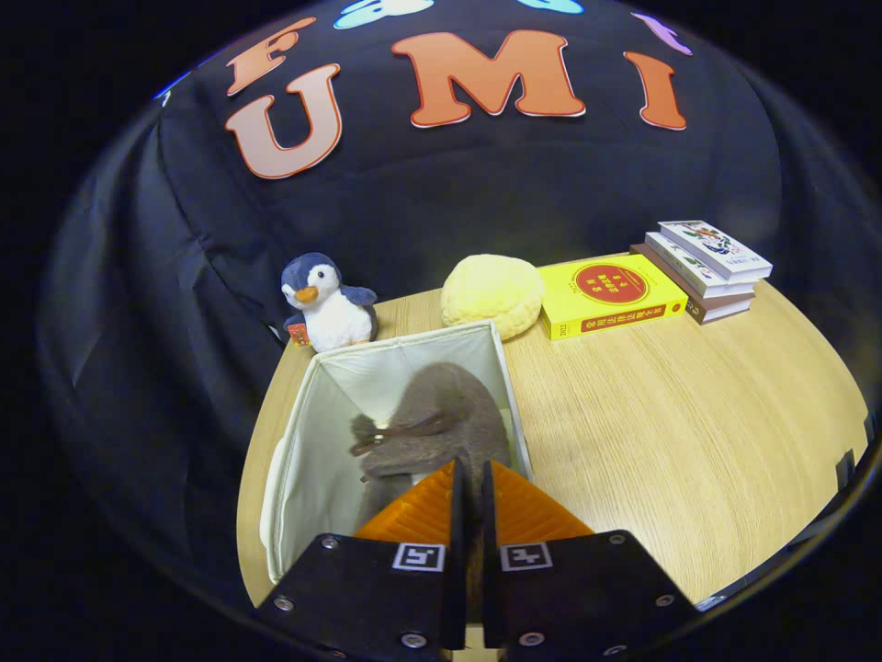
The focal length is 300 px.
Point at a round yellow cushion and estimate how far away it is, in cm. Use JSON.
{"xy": [491, 292], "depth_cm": 41.5}
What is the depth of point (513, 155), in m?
0.50
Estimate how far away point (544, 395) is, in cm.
39.2
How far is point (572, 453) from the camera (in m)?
0.32
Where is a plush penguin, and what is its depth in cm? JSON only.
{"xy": [328, 304], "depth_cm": 43.9}
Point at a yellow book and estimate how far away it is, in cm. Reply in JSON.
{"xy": [608, 293], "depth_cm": 47.1}
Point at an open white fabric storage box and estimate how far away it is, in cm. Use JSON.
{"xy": [317, 441], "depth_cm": 23.4}
